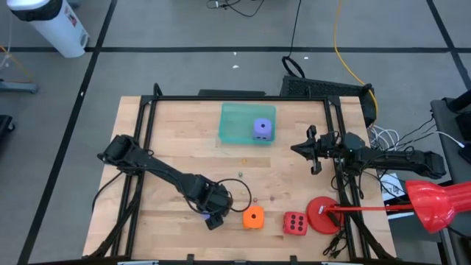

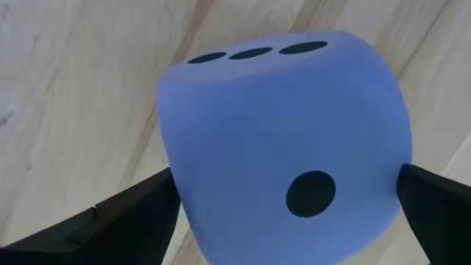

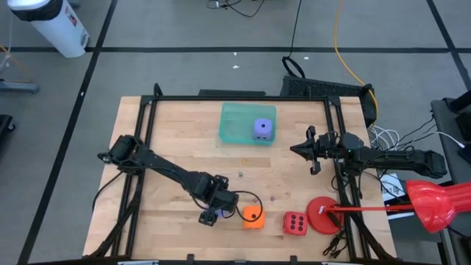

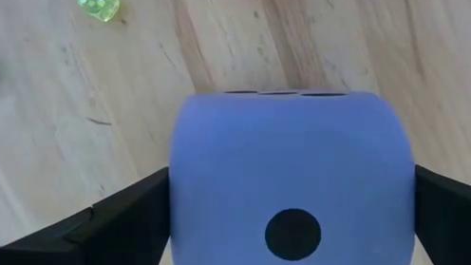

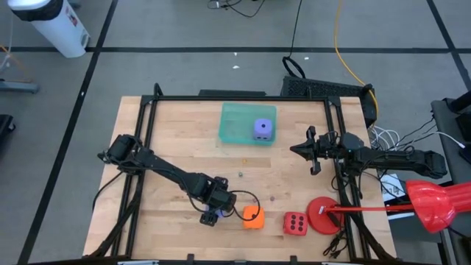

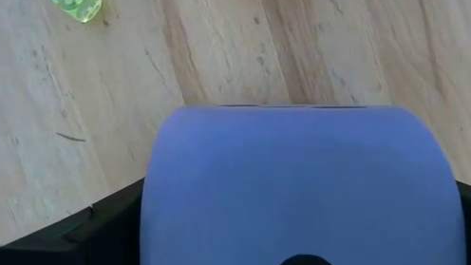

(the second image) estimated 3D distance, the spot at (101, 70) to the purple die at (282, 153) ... 10.8 cm.
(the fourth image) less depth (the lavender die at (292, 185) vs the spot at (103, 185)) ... The lavender die at (292, 185).
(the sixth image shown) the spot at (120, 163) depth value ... 11.2 cm.
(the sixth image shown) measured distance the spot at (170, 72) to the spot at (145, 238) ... 5.4 cm.
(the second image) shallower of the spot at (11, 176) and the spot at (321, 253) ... The spot at (321, 253).
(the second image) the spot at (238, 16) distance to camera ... 14.6 cm.
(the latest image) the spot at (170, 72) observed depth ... 10.3 cm.
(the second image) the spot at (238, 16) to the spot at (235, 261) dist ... 10.7 cm.
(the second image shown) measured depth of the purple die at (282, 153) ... 8.9 cm.
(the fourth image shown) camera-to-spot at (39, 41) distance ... 13.7 cm.
